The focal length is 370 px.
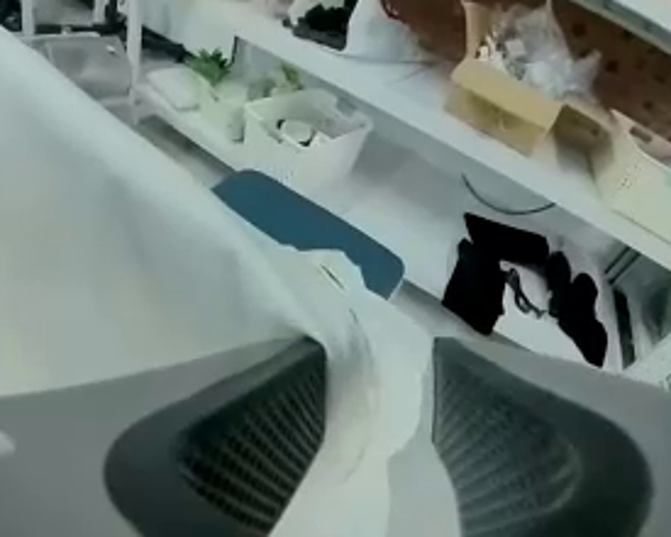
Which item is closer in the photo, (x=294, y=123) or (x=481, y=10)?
(x=481, y=10)

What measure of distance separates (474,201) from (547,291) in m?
0.436

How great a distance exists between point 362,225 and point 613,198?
665 mm

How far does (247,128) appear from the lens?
97.9 centimetres

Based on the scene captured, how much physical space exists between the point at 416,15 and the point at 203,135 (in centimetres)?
89.6

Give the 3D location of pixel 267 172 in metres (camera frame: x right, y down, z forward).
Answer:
(-0.204, -0.274, 1.051)

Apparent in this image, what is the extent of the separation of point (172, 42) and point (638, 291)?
2565 mm

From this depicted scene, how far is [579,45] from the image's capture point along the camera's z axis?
91.9 centimetres

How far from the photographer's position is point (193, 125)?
3.740ft

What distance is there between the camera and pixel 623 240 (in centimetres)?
67.0

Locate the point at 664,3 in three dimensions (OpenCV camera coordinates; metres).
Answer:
(0.572, -0.417, 0.371)

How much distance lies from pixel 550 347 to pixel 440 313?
32.7 cm

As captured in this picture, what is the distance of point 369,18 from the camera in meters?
0.757

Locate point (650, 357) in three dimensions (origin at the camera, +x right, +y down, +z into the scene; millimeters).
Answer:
(822, 295, 817)

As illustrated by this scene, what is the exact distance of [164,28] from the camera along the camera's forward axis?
170.1 centimetres

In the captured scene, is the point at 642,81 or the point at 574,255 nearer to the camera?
the point at 642,81

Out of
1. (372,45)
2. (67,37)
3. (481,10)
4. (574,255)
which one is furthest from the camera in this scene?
(574,255)

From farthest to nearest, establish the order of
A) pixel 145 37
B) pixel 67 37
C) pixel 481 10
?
pixel 145 37, pixel 67 37, pixel 481 10

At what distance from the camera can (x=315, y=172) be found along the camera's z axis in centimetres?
102.7

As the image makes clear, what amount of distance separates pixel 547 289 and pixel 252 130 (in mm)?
1014

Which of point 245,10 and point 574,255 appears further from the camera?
point 574,255

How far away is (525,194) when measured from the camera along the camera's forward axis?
50.17 inches

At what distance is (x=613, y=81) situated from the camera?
0.936 meters
